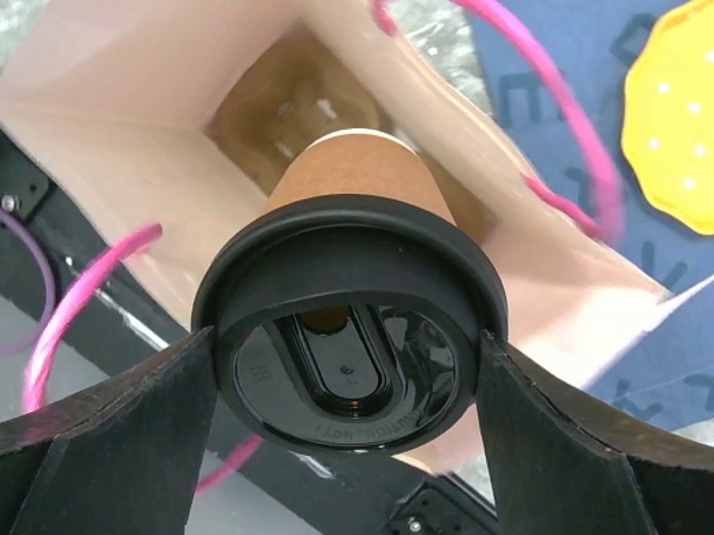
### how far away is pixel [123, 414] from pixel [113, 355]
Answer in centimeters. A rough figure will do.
~41 centimeters

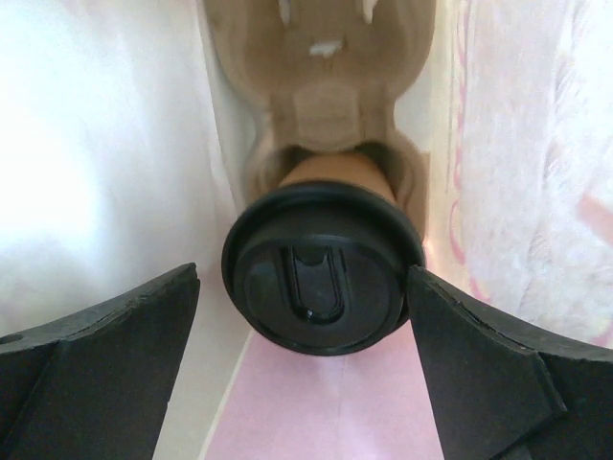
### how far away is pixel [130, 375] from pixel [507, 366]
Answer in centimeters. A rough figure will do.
~9 centimeters

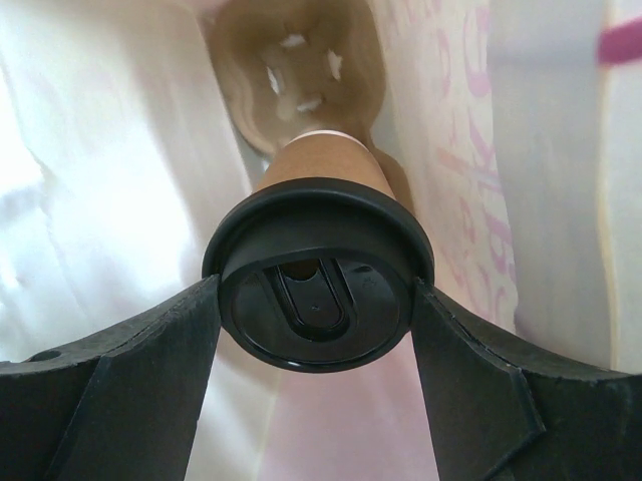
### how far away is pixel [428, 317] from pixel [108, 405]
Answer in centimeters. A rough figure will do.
~8 centimeters

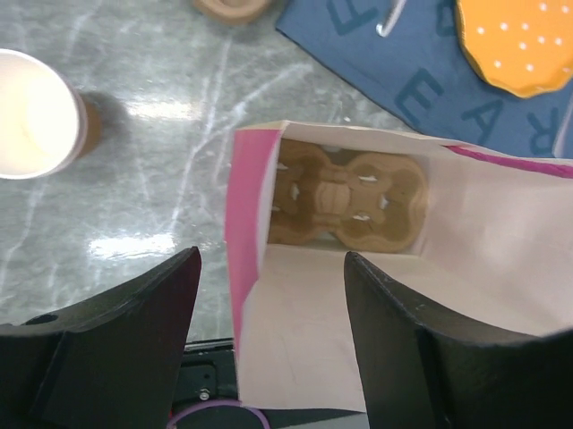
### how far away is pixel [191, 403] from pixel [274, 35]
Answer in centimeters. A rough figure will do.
~43 centimeters

